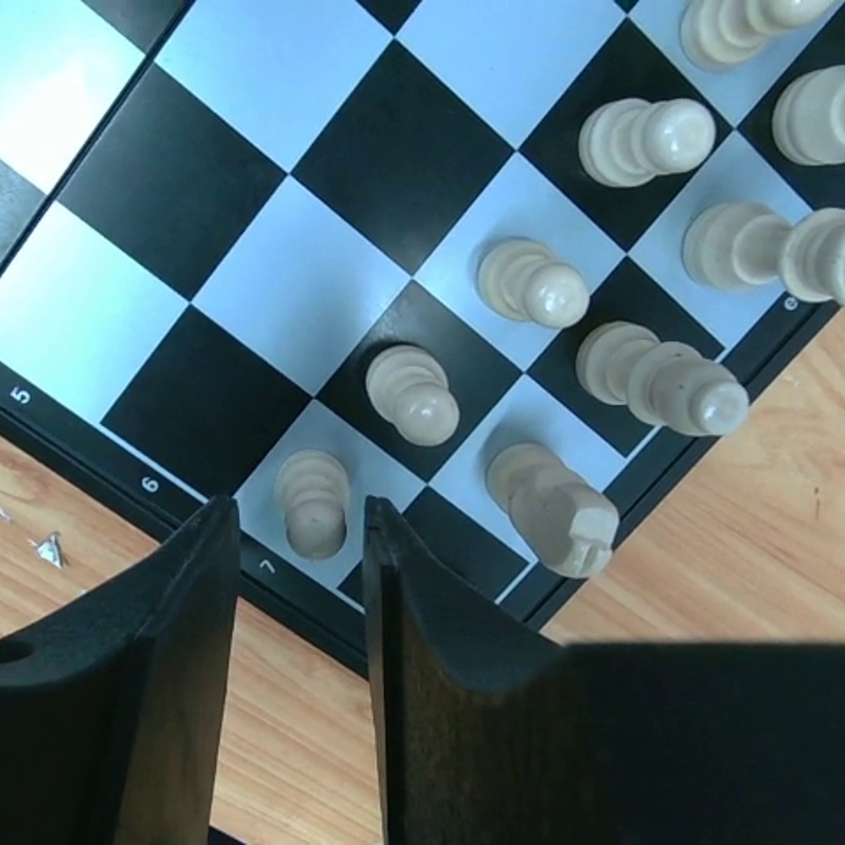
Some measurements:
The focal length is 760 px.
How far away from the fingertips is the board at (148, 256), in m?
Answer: 0.059
